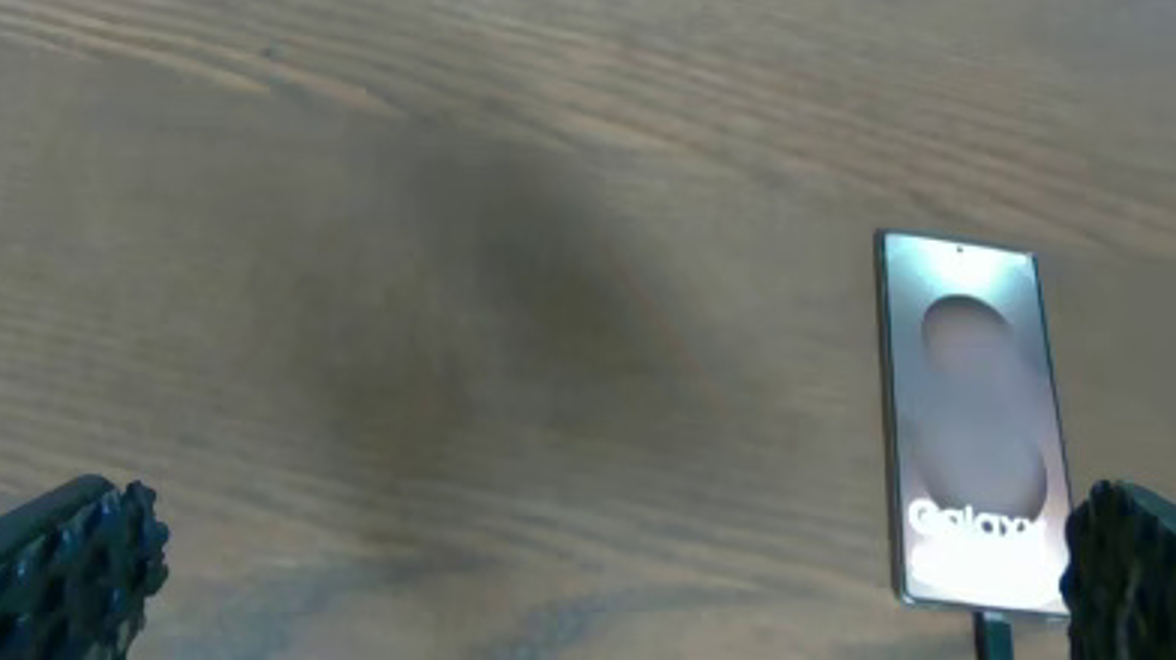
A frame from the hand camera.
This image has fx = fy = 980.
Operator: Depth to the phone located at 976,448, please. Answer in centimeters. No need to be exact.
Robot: It's about 40cm away.
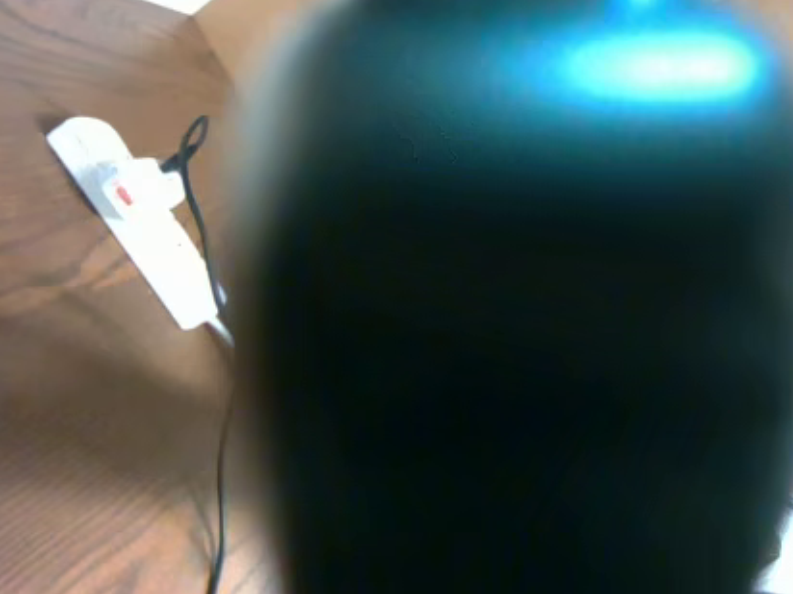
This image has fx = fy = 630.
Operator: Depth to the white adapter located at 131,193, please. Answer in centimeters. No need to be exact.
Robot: It's about 52cm away.
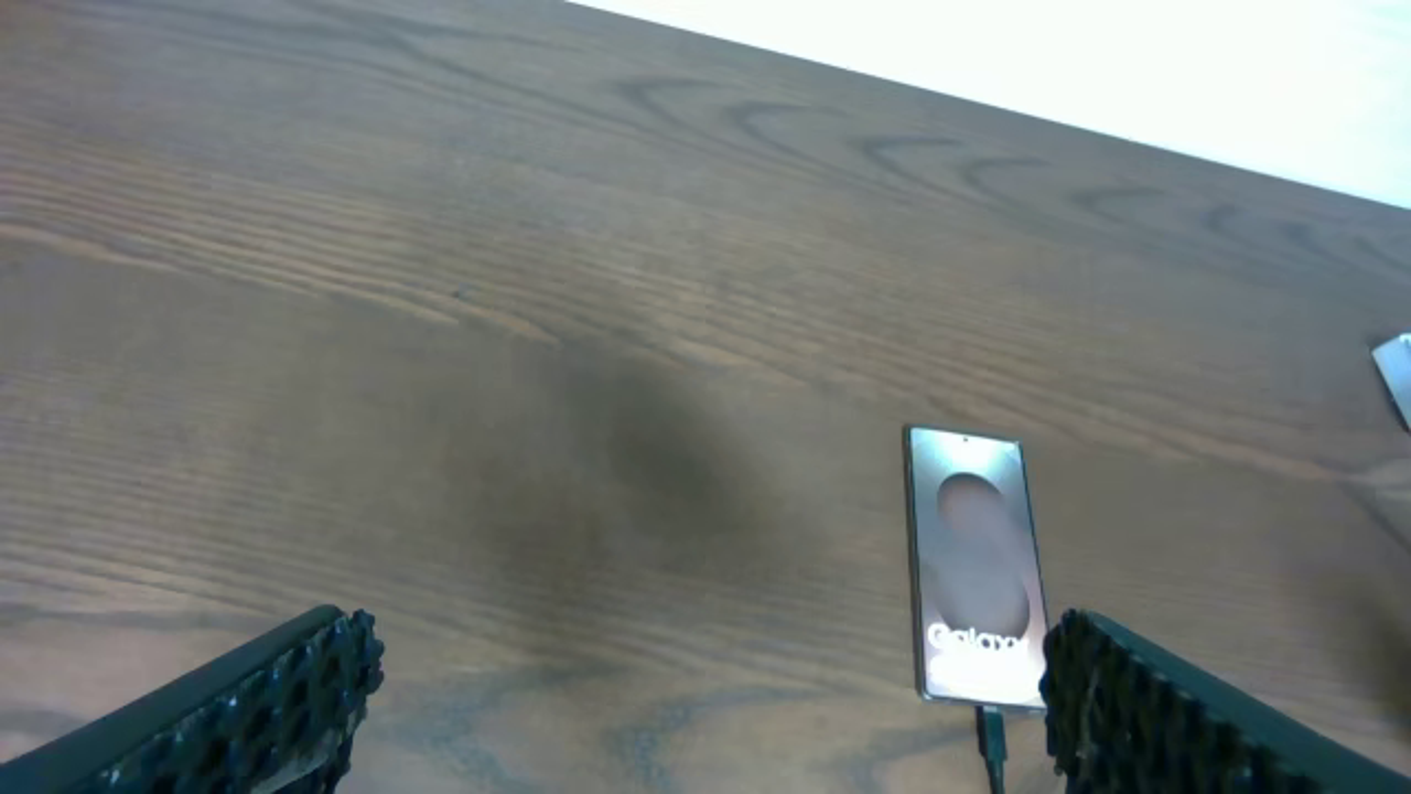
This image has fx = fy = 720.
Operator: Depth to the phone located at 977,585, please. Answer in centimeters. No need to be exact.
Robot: It's about 40cm away.
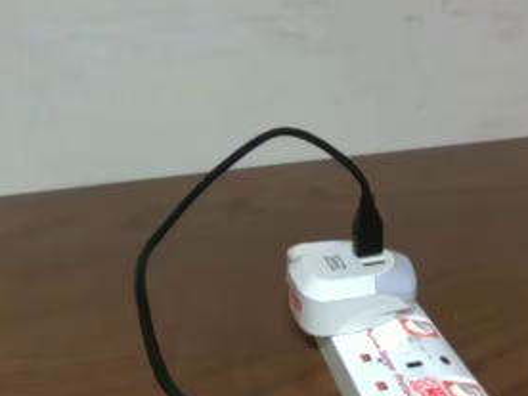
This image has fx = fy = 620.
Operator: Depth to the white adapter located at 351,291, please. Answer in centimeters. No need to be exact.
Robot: It's about 34cm away.
